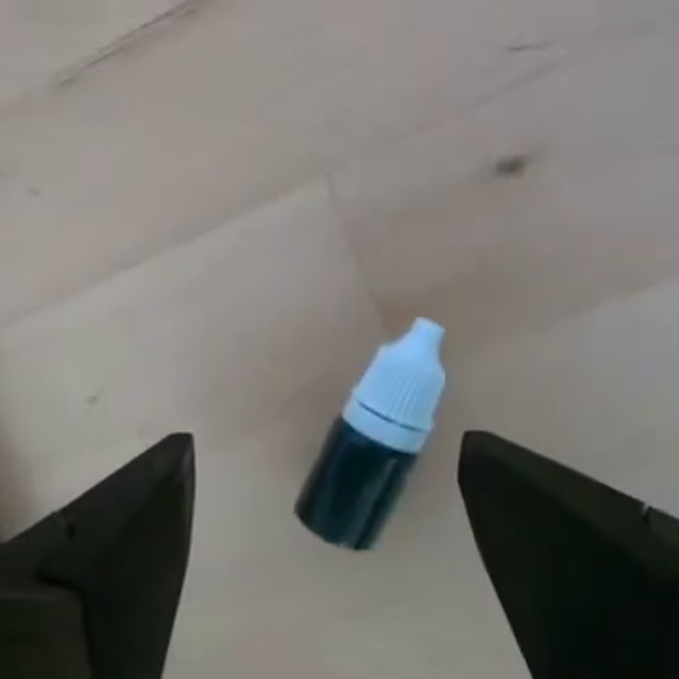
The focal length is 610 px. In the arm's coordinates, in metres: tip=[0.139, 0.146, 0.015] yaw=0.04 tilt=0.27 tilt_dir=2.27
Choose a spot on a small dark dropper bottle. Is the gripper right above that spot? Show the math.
Small dark dropper bottle: at (372, 463)
Going straight down, the gripper lands at: (336, 410)
Gap right in the image ~ 0.009 m
Gap up in the image ~ -0.011 m
Image right, in the arm's axes = (cos(yaw), sin(yaw)) = (cos(0.04), sin(0.04)) = (0.999, 0.040)
Image up, in the arm's axes = (-sin(yaw), cos(yaw)) = (-0.040, 0.999)
Move = gap right * image right + gap up * image up = 0.009 * (0.999, 0.040) + (-0.011) * (-0.040, 0.999) = (0.009, -0.011) m
Goal = tip + move = (0.139, 0.146) + (0.009, -0.011) = (0.148, 0.135) m
Length of the move = sqrt(0.009**2 + (-0.011)**2) = 0.014 m
Lined up (within 0.02 m)? 0.014 < 0.02, so yes
